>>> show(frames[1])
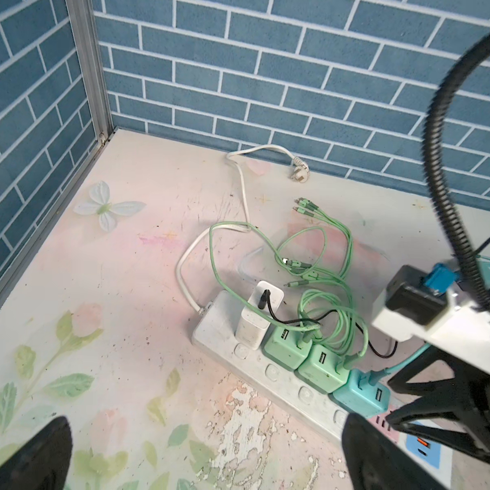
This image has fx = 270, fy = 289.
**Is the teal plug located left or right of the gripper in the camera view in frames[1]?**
right

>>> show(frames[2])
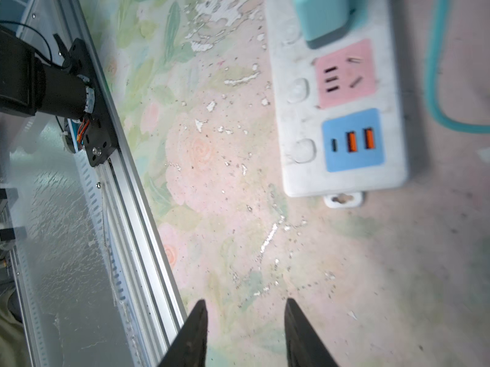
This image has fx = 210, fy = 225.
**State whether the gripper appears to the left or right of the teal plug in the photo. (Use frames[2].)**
left

